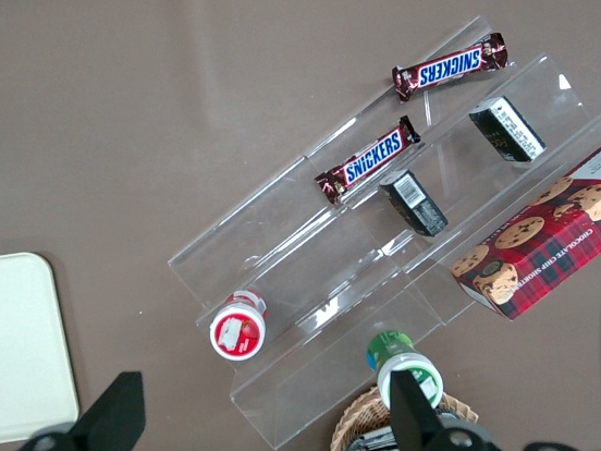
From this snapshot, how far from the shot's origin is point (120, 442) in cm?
12.1

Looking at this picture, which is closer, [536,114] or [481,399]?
[536,114]

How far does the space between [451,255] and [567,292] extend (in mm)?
211

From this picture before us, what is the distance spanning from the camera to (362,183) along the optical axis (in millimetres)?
514

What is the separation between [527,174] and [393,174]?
161 mm

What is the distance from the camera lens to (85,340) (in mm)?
585

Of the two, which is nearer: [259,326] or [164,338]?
[259,326]

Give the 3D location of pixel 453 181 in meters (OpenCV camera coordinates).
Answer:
(0.203, -0.059, 0.575)

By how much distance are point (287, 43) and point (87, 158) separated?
0.981 ft

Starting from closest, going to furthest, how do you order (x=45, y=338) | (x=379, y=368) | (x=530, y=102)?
(x=379, y=368), (x=530, y=102), (x=45, y=338)

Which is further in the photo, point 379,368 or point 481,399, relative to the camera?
point 481,399

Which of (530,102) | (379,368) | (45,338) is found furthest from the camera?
(45,338)

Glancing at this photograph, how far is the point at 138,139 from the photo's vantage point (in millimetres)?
562

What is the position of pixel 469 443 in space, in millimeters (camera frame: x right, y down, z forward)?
(38, 49, 97)

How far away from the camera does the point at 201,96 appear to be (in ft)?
1.836

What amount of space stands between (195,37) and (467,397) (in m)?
0.603

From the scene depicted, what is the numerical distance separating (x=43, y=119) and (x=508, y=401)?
72.9 centimetres

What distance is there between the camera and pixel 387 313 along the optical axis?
0.461 metres

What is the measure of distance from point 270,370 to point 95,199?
0.316 meters

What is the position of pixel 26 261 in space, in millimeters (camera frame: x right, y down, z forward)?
(-357, 48, 566)

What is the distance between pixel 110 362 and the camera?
593mm

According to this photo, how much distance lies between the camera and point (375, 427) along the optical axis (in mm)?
595

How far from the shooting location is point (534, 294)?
0.359m
